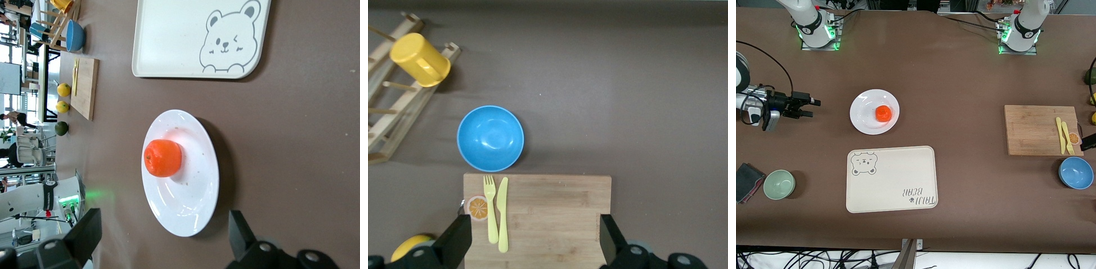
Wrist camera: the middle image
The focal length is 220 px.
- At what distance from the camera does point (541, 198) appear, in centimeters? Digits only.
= 48.6
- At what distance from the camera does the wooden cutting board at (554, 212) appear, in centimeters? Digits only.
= 48.8
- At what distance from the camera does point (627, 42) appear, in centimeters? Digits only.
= 47.9
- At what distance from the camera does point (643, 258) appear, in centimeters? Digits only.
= 9.8
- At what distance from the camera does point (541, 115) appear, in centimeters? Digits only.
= 48.7
